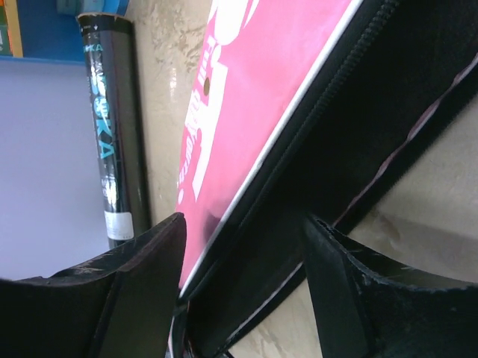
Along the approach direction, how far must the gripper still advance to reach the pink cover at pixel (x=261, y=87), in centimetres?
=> 2.3 centimetres
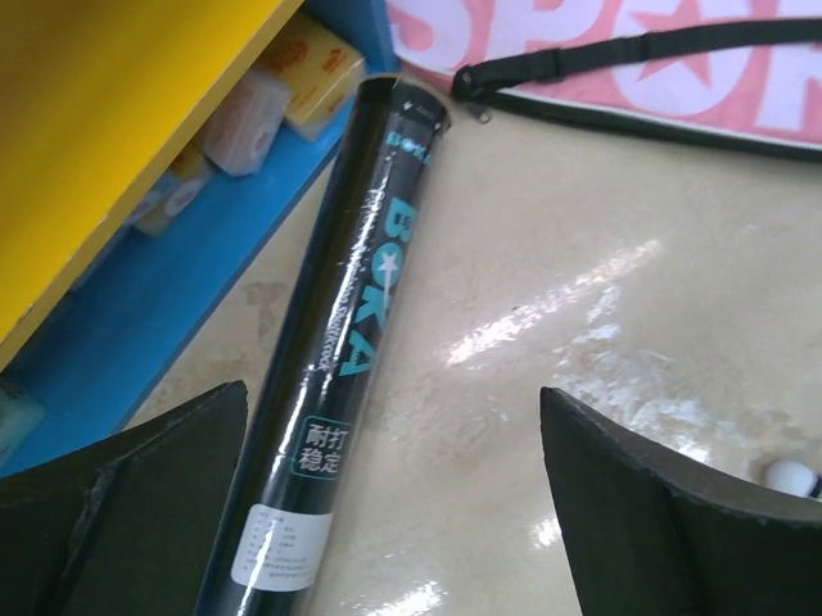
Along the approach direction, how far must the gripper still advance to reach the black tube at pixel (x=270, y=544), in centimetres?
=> 0.8 centimetres
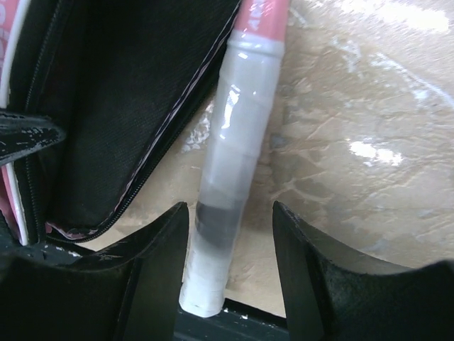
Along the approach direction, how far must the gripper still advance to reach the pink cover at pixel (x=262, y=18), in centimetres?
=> 3.2 centimetres
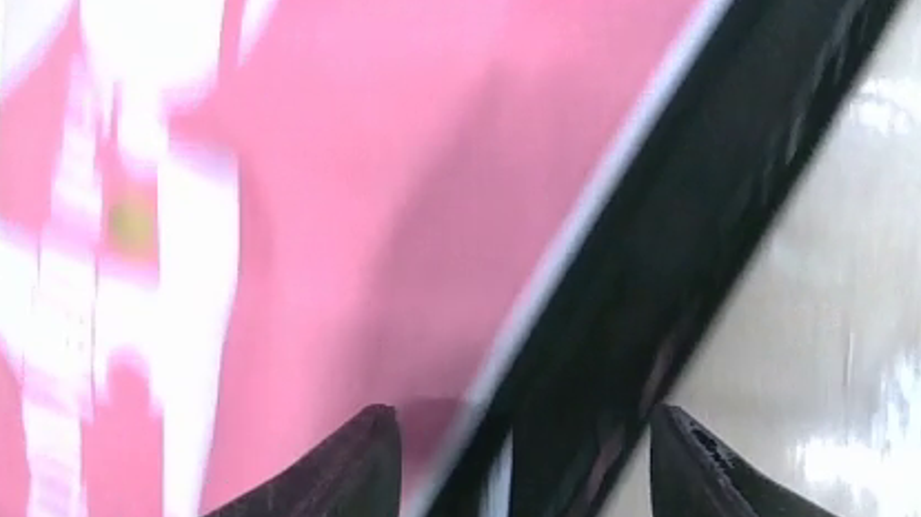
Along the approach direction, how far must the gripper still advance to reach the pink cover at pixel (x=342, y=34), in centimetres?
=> 9.7 centimetres
